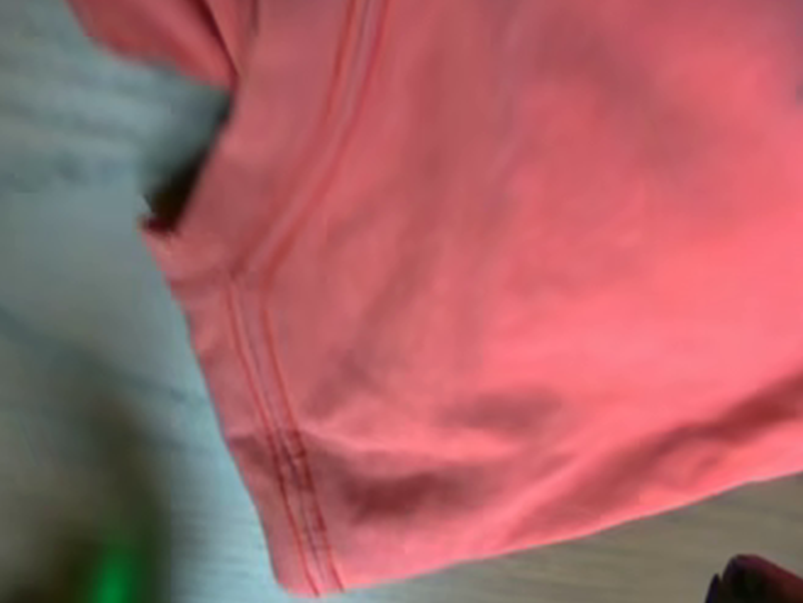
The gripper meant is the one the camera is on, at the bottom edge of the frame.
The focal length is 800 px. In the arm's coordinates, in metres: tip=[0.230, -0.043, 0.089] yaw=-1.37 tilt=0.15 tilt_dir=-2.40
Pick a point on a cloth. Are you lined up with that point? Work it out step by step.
Cloth: at (638, 235)
Where the gripper would land: (296, 227)
Error right in the picture ~ 0.077 m
Error up in the picture ~ -0.001 m
Picture right, in the arm's axes = (cos(yaw), sin(yaw)) = (cos(-1.37), sin(-1.37)) = (0.199, -0.980)
Picture up, in the arm's axes = (-sin(yaw), cos(yaw)) = (0.980, 0.199)
Move = error right * picture right + error up * picture up = 0.077 * (0.199, -0.980) + (-0.001) * (0.980, 0.199) = (0.014, -0.076) m
Target = tip + move = (0.230, -0.043) + (0.014, -0.076) = (0.244, -0.119) m
Distance to move = sqrt(0.014**2 + (-0.076)**2) = 0.077 m
Lined up (within 0.02 m)? 0.077 >= 0.02, so no
